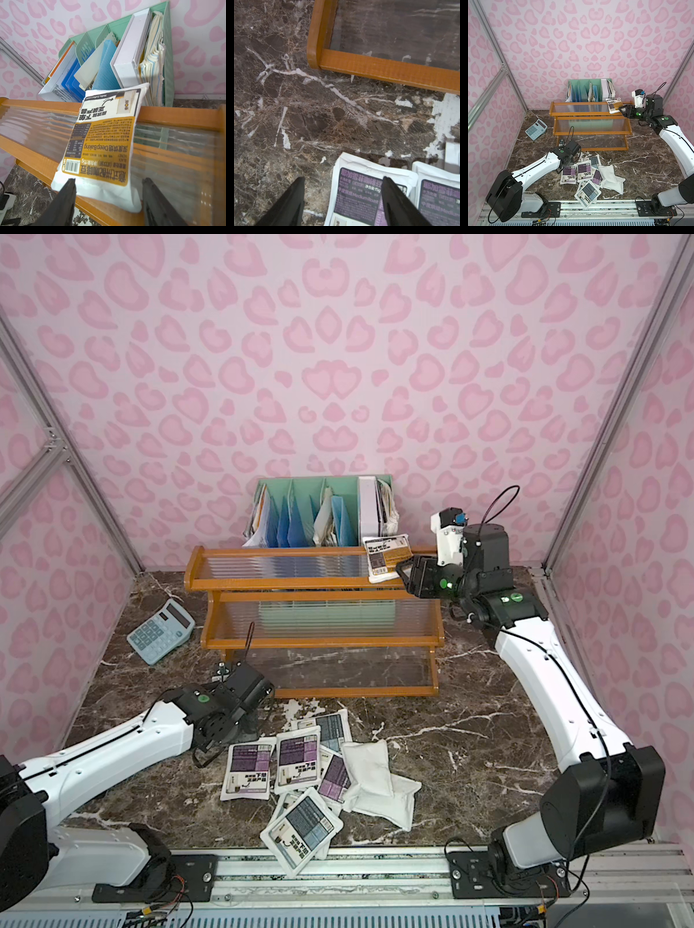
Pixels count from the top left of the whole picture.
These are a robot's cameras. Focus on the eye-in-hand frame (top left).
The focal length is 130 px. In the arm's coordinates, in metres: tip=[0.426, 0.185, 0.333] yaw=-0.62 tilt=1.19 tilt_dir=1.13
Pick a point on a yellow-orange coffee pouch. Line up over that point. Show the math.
Yellow-orange coffee pouch: at (104, 140)
Going straight down, the gripper lands at: (112, 187)
Gap right in the image ≈ -0.005 m
Gap up in the image ≈ 0.038 m
Image right, in the arm's axes = (cos(yaw), sin(yaw)) = (cos(-0.62), sin(-0.62)) = (0.814, -0.581)
Image up, in the arm's axes = (-sin(yaw), cos(yaw)) = (0.581, 0.814)
Move = gap right × image right + gap up × image up = -0.005 × (0.814, -0.581) + 0.038 × (0.581, 0.814) = (0.018, 0.034) m
New position = tip + move = (0.426, 0.185) + (0.018, 0.034) = (0.444, 0.219) m
Length of the move = √(0.018² + 0.034²) = 0.038 m
Already lined up (within 0.02 m)? 0.038 ≥ 0.02, so no
